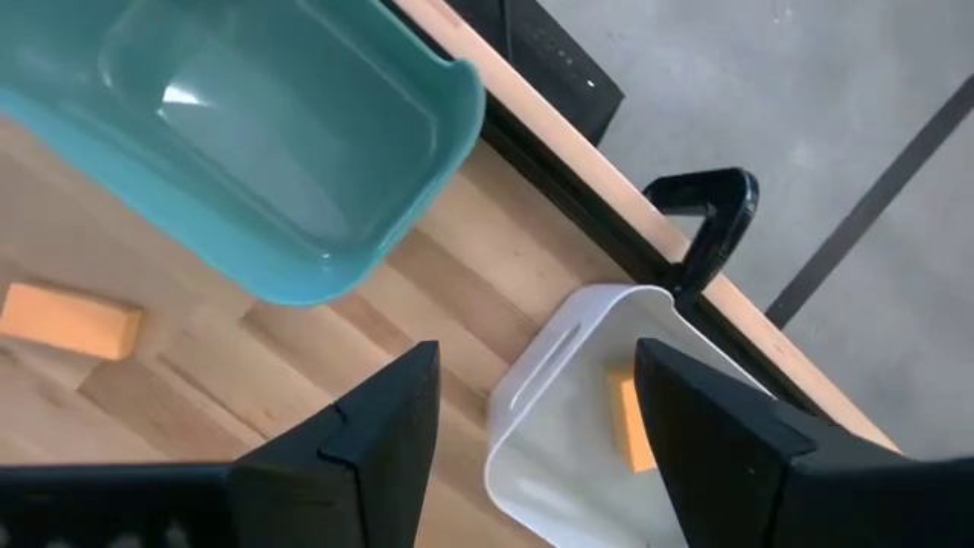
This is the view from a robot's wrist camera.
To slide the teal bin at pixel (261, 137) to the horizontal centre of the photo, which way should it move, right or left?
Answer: Right.
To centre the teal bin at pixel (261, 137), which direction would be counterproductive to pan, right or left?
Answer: Right.
